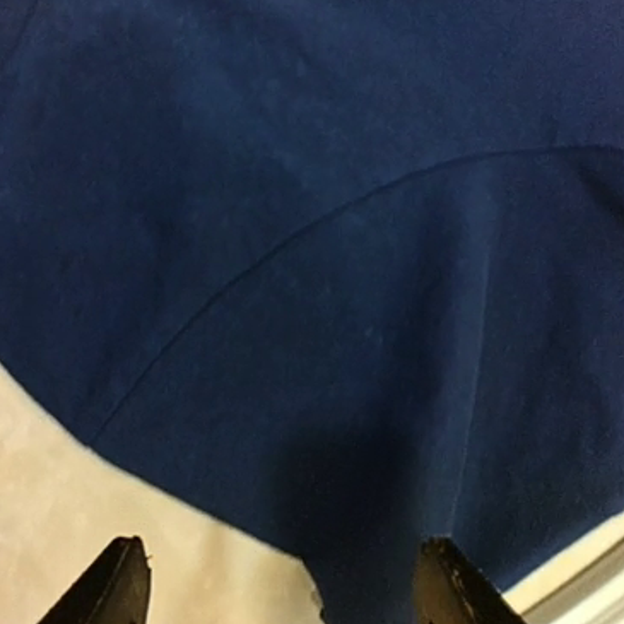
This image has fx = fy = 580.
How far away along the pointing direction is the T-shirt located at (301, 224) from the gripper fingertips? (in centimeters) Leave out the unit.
10.5
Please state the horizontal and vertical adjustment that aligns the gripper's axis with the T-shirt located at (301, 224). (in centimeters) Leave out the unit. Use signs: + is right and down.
[0.6, -2.4]
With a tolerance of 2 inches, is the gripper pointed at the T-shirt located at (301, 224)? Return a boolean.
True
